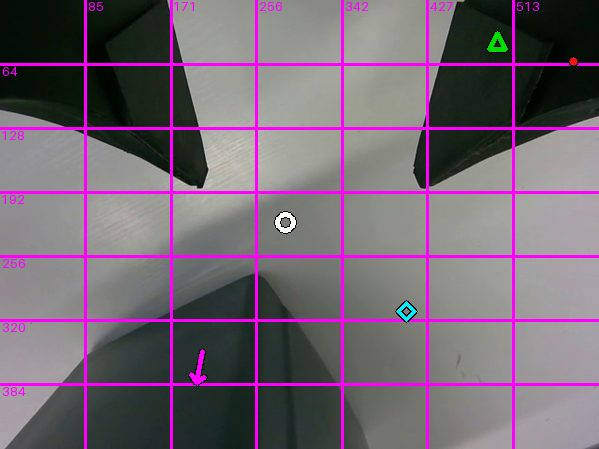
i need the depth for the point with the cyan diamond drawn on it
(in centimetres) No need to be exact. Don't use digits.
Thirty-seven centimetres.
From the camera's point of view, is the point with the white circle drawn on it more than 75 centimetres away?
No.
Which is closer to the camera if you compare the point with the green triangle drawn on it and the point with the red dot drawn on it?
The point with the red dot drawn on it.
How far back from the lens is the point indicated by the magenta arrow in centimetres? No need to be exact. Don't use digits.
Twenty-one centimetres.
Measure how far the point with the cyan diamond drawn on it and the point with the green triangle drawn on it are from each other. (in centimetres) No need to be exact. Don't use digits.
Thirty-one centimetres.
